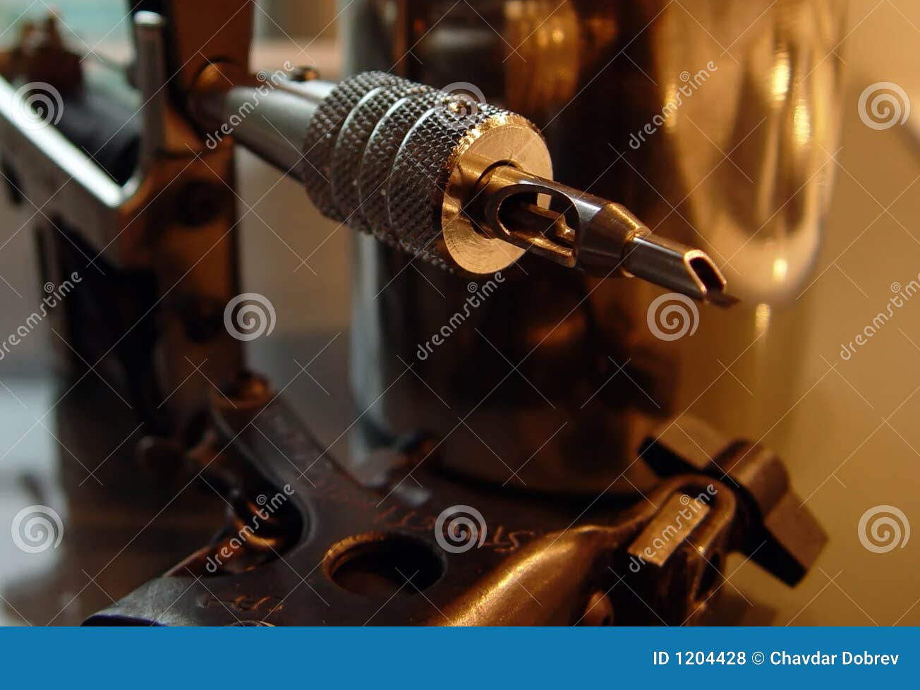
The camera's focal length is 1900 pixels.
Prompt: Measure pixel (704, 344) to the metal shaft near (445, 180), straight line. Roughly is fine.
Response: 7 cm.

Prompt: Compute the depth of the knurled metal grip near (415, 166) in camera coordinates. Roughly is fine.
Response: 25 cm.

Prompt: Could you figure out which of the metal shaft and pixel (675, 365) is farther away?
Response: Pixel (675, 365).

Prompt: depth from camera for pixel (246, 518)
Roughly is fine.
Response: 28 cm.

Prompt: I'd like to know the distance between pixel (321, 493) and the knurled metal grip near (415, 166). Roughly is fine.
Response: 6 cm.

Prompt: Work out how far pixel (246, 518) is from pixel (675, 365). Roughly is fine.
Response: 7 cm.

Prompt: Find the depth of pixel (321, 493). Roughly is fine.
Response: 27 cm.

